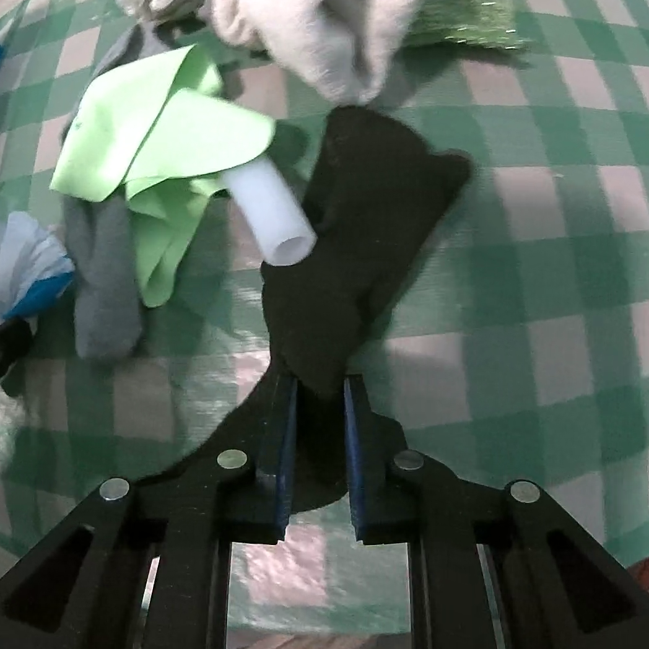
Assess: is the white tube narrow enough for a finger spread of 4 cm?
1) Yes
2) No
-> 1
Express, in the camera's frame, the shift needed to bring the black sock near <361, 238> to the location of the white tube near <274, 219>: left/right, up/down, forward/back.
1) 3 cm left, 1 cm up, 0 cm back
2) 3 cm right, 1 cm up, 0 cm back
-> 1
